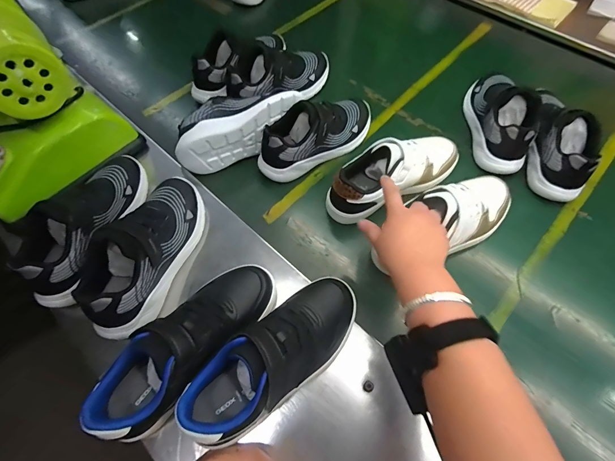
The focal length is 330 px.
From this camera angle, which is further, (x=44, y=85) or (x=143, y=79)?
(x=143, y=79)

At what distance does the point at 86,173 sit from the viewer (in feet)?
1.688

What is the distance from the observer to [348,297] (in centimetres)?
40.8

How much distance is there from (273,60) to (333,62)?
571mm

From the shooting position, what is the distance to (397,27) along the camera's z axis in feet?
3.164

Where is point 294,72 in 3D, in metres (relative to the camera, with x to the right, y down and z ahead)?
(-0.024, -0.291, 0.605)

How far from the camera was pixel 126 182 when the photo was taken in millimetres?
476

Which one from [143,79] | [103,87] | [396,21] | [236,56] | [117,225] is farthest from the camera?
[143,79]

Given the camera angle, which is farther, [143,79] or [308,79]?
[143,79]

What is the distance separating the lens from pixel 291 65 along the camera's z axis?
23.42 inches

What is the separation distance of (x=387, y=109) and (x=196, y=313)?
1.695 ft

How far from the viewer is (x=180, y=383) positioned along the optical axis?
0.324 meters

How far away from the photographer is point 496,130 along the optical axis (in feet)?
1.710

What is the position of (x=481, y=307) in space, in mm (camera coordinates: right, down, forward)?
(243, 108, 457)

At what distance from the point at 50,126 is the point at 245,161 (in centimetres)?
28.8

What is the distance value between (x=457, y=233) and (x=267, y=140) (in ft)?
1.007

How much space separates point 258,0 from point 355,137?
516 mm

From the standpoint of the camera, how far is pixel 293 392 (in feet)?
1.222

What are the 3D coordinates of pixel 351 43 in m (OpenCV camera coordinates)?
(0.138, -0.588, 1.029)

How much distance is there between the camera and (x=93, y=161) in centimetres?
51.5

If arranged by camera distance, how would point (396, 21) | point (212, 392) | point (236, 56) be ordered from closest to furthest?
1. point (212, 392)
2. point (236, 56)
3. point (396, 21)

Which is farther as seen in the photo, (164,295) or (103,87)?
(103,87)

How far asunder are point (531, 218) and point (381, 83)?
717 mm
